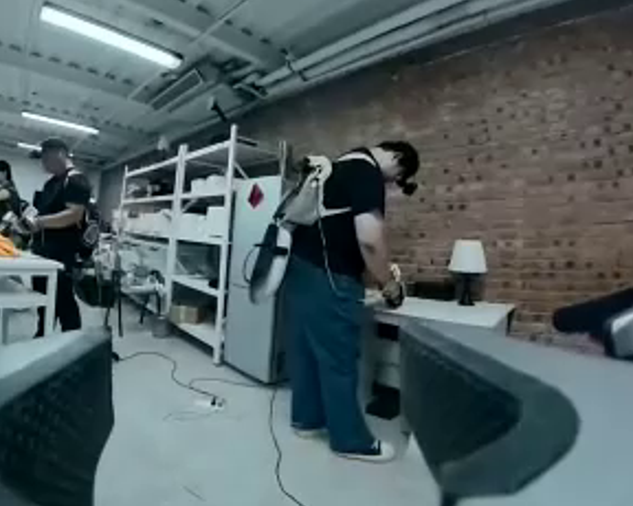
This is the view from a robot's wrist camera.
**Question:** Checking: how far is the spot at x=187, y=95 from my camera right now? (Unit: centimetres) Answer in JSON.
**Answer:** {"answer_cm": 328.3}

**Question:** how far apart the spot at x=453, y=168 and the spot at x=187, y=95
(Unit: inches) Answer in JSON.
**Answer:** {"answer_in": 114.7}

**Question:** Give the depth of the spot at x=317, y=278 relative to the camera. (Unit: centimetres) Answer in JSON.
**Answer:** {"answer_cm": 163.1}

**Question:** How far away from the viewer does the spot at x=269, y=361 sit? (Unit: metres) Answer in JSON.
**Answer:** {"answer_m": 2.388}

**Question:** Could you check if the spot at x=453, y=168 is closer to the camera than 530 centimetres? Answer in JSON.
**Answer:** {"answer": true}

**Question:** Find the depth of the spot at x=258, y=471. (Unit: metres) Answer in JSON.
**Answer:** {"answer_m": 1.477}

